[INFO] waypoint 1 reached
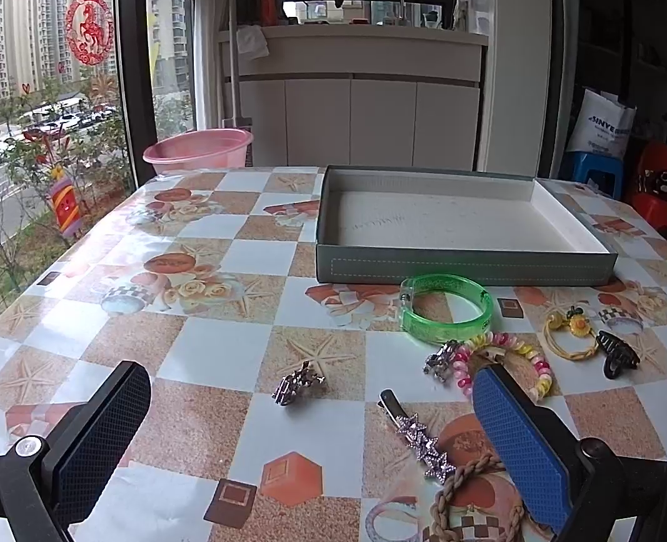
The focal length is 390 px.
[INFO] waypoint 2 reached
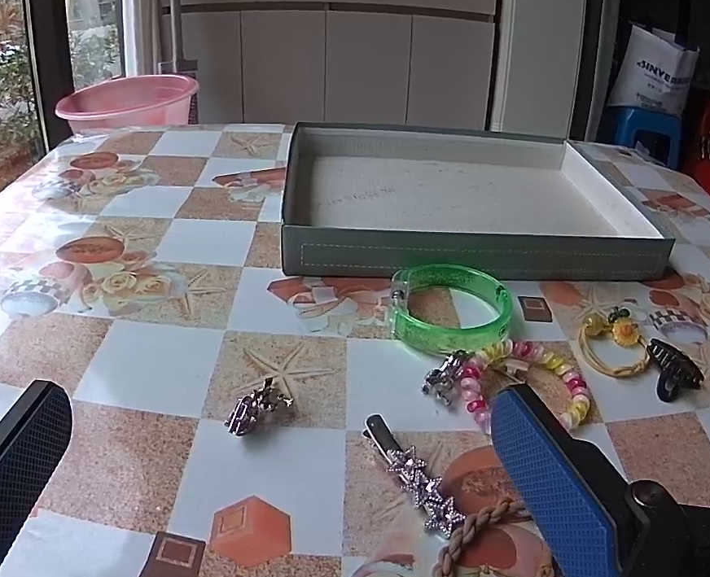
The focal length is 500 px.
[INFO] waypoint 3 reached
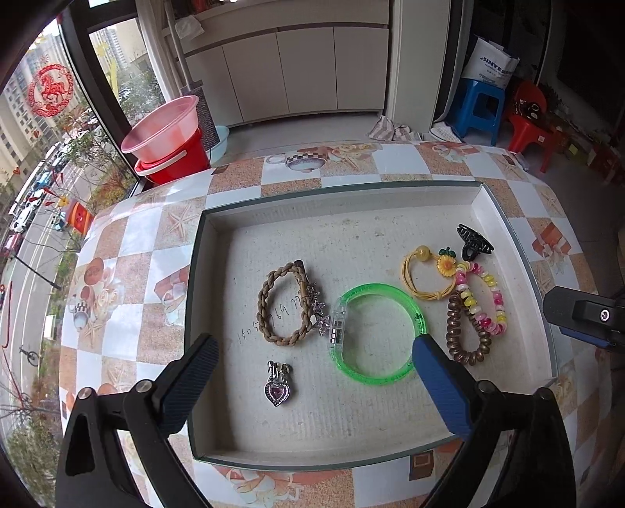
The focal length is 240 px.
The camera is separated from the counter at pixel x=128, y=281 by 0.217 metres.
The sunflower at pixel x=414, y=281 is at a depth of 0.190 metres.
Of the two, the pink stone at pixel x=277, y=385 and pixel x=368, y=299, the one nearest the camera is the pink stone at pixel x=277, y=385.
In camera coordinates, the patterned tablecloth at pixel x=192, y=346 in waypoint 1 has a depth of 0.249 metres.
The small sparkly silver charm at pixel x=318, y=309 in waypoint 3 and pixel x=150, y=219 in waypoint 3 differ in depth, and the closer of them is the small sparkly silver charm at pixel x=318, y=309 in waypoint 3.
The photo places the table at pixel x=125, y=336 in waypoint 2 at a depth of 0.254 metres.
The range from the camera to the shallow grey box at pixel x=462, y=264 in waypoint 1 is 0.303 metres.
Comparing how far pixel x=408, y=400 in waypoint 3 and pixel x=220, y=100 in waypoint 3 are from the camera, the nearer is pixel x=408, y=400 in waypoint 3.
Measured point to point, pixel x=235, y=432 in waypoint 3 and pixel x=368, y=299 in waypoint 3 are 0.150 metres apart.
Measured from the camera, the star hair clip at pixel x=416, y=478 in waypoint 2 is 0.190 metres away.
